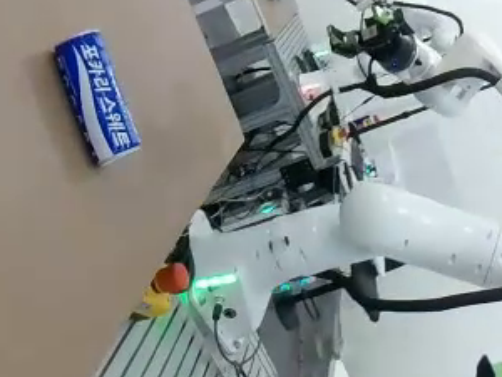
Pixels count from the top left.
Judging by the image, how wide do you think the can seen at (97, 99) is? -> Somewhere near 53 mm.
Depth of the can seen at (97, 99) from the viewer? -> The can seen at (97, 99) sits about 575 mm away.
